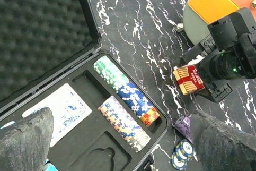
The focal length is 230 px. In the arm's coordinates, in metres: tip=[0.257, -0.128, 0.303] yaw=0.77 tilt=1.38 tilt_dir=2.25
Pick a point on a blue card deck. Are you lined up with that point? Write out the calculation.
Blue card deck: at (57, 110)
Going straight down, the gripper lands at: (54, 164)
Error right in the picture: about -0.007 m
Error up in the picture: about 0.082 m
Picture right, in the arm's axes = (cos(yaw), sin(yaw)) = (cos(0.77), sin(0.77)) = (0.718, 0.696)
Picture up, in the arm's axes = (-sin(yaw), cos(yaw)) = (-0.696, 0.718)
Move = error right * picture right + error up * picture up = -0.007 * (0.718, 0.696) + 0.082 * (-0.696, 0.718) = (-0.062, 0.054) m
Goal = tip + move = (0.257, -0.128) + (-0.062, 0.054) = (0.195, -0.074) m
Length of the move = sqrt((-0.062)^2 + 0.054^2) = 0.082 m
Lined up (within 0.02 m)? 0.082 >= 0.02, so no
